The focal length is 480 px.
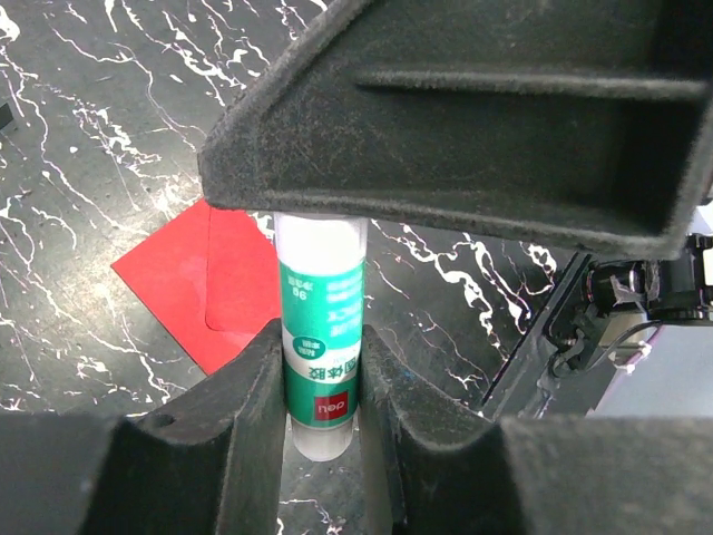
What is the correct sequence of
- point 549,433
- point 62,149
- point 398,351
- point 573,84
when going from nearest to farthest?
point 549,433 → point 573,84 → point 62,149 → point 398,351

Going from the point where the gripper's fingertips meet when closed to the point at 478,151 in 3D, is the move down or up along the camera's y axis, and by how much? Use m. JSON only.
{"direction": "up", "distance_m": 0.039}

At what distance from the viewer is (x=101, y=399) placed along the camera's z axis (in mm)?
332

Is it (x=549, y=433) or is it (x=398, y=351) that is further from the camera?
(x=398, y=351)

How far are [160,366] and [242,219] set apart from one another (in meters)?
0.133

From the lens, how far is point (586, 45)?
0.245ft

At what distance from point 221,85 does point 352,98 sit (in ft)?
1.217

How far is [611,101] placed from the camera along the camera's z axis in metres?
0.078

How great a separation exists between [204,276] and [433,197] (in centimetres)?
32.0

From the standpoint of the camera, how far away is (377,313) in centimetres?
44.8

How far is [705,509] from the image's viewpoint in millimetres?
31

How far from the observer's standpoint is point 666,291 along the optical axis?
0.477m

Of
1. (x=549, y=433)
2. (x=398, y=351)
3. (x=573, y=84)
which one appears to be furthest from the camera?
(x=398, y=351)

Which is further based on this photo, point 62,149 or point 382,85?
point 62,149

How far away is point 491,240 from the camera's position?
1.723ft

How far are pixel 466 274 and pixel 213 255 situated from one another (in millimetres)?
259

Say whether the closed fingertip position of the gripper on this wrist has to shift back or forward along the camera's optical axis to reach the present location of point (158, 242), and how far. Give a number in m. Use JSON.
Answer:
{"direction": "forward", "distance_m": 0.215}

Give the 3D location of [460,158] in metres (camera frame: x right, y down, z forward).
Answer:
(0.018, -0.019, 0.084)

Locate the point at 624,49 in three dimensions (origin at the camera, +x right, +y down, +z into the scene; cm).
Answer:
(4.0, -3.3, 7.5)

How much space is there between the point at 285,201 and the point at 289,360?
45 millimetres

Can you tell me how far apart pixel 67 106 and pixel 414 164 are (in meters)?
0.364

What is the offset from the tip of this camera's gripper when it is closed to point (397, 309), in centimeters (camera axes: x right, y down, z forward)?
(4.9, 2.0, 31.0)

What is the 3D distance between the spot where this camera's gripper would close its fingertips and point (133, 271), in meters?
0.258

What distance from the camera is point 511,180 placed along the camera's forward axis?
85 mm

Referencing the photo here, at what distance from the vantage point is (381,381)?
0.096 m

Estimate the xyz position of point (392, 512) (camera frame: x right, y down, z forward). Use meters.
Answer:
(0.005, 0.034, 0.066)

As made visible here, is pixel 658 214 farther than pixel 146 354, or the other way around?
pixel 146 354
